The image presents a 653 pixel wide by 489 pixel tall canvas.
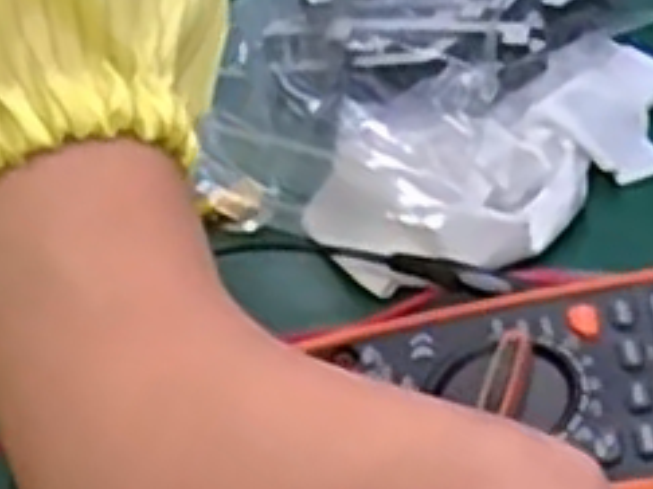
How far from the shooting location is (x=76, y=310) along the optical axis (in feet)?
0.810

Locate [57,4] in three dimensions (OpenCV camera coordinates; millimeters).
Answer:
(-46, -42, 267)

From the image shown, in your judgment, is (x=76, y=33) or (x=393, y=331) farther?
(x=393, y=331)

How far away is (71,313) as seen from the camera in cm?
24.7

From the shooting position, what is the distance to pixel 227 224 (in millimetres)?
581

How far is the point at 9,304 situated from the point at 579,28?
15.95 inches

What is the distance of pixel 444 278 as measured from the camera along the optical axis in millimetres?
528

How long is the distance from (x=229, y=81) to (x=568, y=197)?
156mm

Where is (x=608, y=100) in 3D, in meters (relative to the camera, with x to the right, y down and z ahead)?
(0.109, -0.056, 0.581)

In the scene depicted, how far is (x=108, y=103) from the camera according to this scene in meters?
0.266

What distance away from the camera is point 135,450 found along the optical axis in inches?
9.04

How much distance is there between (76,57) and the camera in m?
0.270

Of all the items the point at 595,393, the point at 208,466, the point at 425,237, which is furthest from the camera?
the point at 425,237

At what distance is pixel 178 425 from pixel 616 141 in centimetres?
37.9

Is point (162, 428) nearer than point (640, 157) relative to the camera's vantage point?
Yes

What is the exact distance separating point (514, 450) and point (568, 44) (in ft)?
1.355

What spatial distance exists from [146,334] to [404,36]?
1.277 feet

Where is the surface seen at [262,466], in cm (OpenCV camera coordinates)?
(-0.9, 3.1, 21.8)

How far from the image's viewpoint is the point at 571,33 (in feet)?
2.020

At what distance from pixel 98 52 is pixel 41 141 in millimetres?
21

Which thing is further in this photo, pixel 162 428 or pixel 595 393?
pixel 595 393

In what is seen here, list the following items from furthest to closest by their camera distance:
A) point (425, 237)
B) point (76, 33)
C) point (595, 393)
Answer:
1. point (425, 237)
2. point (595, 393)
3. point (76, 33)

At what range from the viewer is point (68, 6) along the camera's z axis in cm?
26.8
